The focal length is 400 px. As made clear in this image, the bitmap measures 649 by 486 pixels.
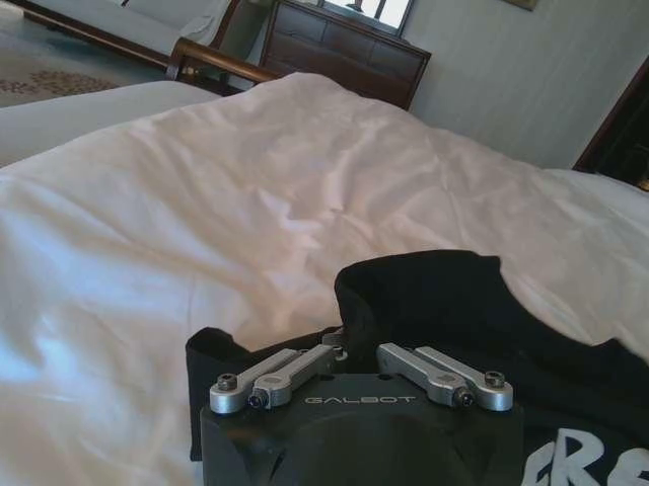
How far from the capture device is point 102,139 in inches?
15.16

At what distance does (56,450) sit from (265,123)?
596 mm

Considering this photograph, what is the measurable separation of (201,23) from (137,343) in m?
2.97

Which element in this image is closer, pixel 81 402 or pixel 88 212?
pixel 81 402

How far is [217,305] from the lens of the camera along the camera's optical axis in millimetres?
283

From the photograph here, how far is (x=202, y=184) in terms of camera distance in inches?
16.18

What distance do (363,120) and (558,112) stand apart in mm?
2843

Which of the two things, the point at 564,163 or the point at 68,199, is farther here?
the point at 564,163

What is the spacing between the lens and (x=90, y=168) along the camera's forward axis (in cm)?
32.6

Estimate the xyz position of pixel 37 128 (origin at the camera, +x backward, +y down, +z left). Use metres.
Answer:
(-0.801, -0.242, 0.583)

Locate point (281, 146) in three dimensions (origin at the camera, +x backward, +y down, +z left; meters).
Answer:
(-0.640, -0.162, 0.072)

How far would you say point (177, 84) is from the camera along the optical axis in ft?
4.71

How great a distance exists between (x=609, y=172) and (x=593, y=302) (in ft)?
10.48

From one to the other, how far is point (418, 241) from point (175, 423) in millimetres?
357

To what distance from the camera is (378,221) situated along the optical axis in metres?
0.52

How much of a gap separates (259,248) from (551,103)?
3559 mm

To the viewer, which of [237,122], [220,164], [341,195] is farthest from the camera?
[237,122]

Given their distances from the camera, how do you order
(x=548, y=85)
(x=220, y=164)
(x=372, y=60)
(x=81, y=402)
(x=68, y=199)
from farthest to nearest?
(x=548, y=85)
(x=372, y=60)
(x=220, y=164)
(x=68, y=199)
(x=81, y=402)

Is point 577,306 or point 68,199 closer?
point 68,199

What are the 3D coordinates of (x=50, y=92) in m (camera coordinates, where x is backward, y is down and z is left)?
(-2.158, -0.845, 1.500)

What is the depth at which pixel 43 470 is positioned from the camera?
16.7 cm

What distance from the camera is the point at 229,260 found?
332 mm

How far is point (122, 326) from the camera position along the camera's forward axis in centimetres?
24.3
